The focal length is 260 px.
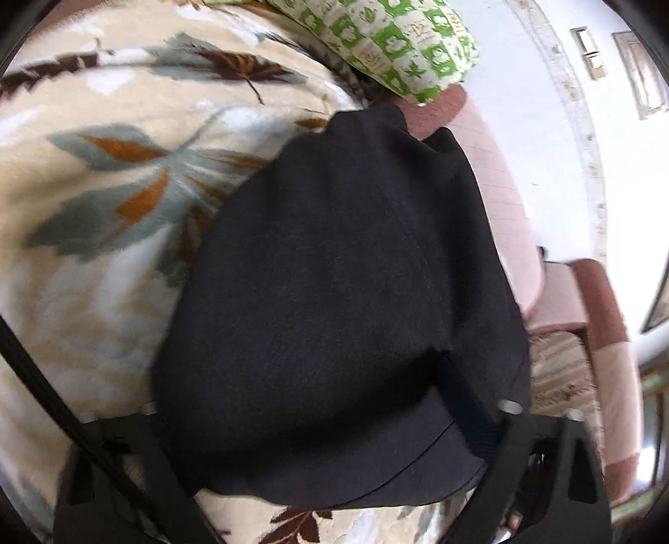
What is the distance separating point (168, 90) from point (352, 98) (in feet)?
0.945

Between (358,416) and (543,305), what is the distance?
99.6 cm

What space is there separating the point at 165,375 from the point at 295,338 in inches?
2.19

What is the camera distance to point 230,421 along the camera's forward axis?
7.6cm

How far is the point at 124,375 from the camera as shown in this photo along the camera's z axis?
2.82 inches

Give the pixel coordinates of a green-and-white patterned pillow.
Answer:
[397, 44]

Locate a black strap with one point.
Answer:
[30, 369]

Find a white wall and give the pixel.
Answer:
(544, 82)

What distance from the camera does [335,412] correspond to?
9.3cm

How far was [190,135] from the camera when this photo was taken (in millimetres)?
127

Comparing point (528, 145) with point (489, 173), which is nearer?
point (489, 173)

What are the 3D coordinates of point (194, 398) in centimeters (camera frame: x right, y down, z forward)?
(-5.1, 4.6, 7.6)

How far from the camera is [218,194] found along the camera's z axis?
5.50 inches

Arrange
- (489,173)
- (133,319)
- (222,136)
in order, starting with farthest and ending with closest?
1. (489,173)
2. (222,136)
3. (133,319)

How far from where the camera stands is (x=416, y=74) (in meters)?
0.238

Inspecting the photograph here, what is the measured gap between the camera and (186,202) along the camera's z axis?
12.1 centimetres

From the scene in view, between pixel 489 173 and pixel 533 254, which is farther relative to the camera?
pixel 533 254

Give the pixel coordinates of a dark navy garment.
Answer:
(342, 259)

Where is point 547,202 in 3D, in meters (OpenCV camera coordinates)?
(0.738, -0.247, 0.653)

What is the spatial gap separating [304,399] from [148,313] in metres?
0.075

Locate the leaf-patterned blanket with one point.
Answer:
(102, 167)

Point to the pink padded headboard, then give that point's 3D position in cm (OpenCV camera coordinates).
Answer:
(502, 188), at (35.5, -17.9, 44.5)

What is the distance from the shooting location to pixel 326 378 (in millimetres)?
96
